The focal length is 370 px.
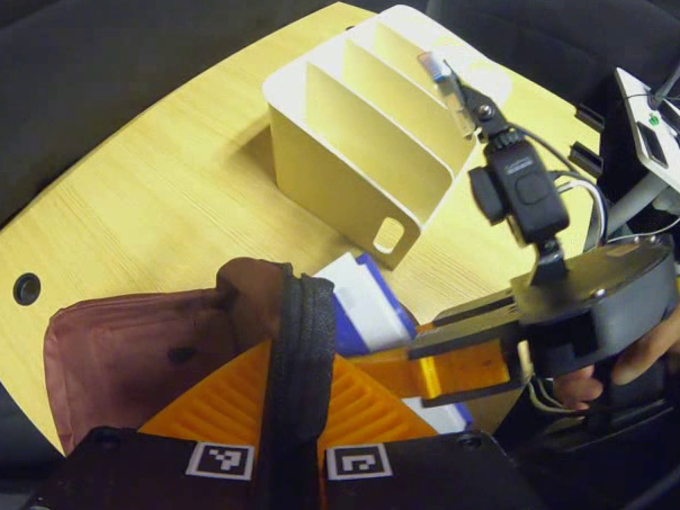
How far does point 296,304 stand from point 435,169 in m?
0.306

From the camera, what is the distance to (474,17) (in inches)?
32.82

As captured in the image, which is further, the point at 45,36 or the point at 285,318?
the point at 45,36

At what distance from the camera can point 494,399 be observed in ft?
1.388

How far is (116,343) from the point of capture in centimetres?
31.7

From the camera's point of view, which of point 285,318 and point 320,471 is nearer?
point 320,471

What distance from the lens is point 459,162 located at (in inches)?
17.21

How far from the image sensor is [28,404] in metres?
0.319

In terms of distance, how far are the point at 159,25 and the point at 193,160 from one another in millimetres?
246

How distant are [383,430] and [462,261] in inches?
17.30

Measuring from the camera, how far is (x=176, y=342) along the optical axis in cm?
34.2

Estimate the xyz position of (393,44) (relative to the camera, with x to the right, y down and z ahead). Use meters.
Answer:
(0.091, -0.338, 0.436)

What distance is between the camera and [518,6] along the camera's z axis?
0.723 meters

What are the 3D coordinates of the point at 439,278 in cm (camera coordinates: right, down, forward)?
(13.7, 3.9, 48.5)

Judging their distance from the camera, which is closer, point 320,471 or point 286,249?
point 320,471

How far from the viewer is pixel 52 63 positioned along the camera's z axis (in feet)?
0.862

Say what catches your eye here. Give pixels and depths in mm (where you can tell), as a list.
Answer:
- desk (146, 189): 476 mm
- schoolbag (125, 351): 318 mm
- bookshelf (366, 132): 406 mm
- book (366, 306)

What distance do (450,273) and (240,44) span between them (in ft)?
2.009
